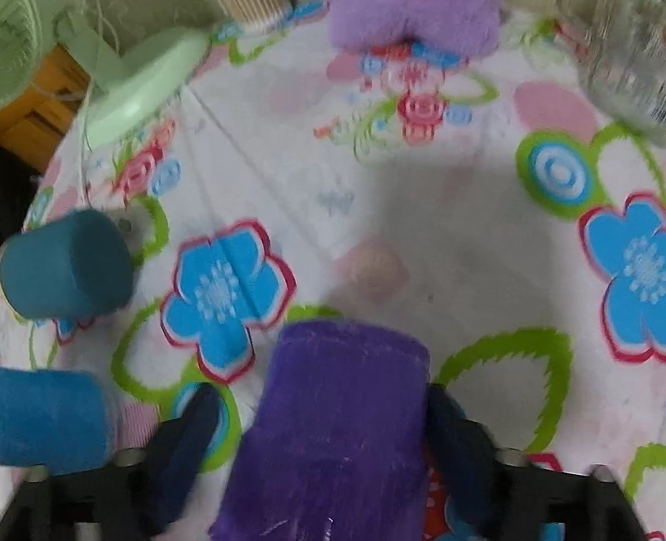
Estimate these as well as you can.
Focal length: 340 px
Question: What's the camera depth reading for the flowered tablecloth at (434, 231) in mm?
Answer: 151

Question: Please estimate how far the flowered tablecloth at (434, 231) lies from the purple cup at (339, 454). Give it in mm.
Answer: 108

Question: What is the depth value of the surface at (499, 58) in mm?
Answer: 180

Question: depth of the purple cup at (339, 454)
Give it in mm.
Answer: 75

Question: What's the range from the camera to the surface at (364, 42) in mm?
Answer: 196

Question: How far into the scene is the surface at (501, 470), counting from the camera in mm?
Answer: 67

